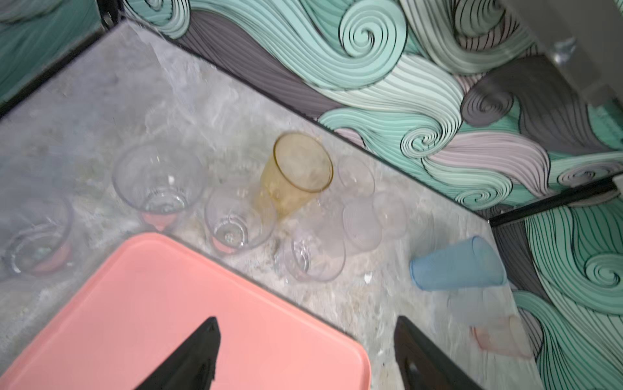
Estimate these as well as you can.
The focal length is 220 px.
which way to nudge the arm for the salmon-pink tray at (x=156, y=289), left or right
left
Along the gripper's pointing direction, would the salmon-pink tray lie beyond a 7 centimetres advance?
Yes.
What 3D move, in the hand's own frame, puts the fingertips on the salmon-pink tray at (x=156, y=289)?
18.1 centimetres to the left, then 12.2 centimetres down, then 12.7 centimetres forward.
